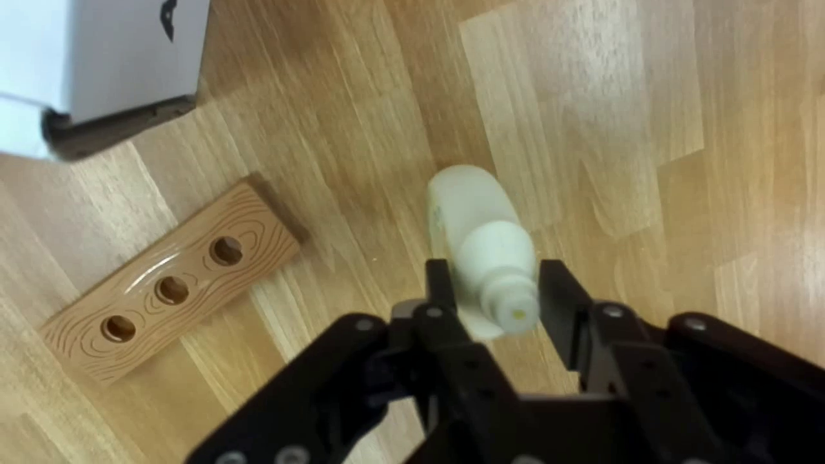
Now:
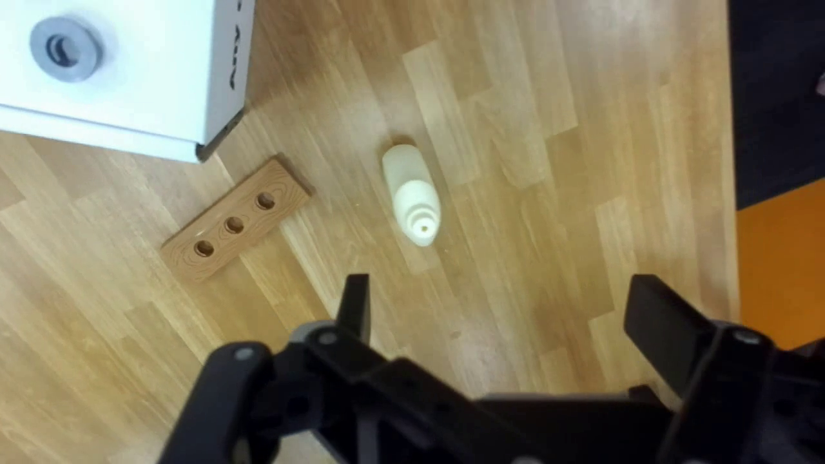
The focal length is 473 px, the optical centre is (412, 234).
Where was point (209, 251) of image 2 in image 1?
[127, 333]
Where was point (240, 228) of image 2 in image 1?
[182, 295]
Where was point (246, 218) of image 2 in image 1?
[193, 279]
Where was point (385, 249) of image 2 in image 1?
hidden
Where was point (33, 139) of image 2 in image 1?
out of view
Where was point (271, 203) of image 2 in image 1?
[236, 255]
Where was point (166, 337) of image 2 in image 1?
out of view
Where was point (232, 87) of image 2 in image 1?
[168, 35]
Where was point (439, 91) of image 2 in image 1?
[511, 86]
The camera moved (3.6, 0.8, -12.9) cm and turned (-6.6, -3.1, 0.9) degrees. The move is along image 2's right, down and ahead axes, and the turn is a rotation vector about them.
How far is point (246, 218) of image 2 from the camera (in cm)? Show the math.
Match in image 1: (193, 279)
Lens distortion: small
Without the rotation = (193, 279) rotated by (6.6, 3.1, -0.9) degrees = (225, 227)
Parallax in x = 225 − 246 = -21 px
Pixels from centre = 225 − 412 = -187 px
Depth = (focal length × move right − pixels from centre × move ahead) ÷ parallax = (473 × 3.6 − (-187) × (-12.9)) ÷ (-21) = (1702.8 − 2412.3) ÷ (-21) = -709.5 ÷ (-21) = 33.8 cm
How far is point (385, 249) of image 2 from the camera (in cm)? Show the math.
Match in image 1: hidden, so can't triangulate
Depth by eye ≈ 37.6 cm
